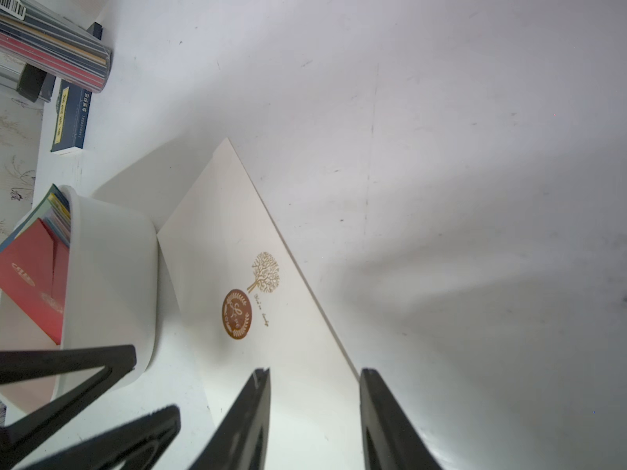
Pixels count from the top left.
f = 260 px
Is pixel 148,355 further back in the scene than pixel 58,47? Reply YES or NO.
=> NO
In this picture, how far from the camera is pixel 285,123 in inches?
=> roughly 6.6 inches
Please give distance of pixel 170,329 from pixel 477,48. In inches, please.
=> roughly 10.2 inches
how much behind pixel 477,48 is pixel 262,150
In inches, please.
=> roughly 2.5 inches
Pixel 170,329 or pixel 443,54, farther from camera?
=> pixel 170,329
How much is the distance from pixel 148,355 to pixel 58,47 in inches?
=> roughly 15.1 inches
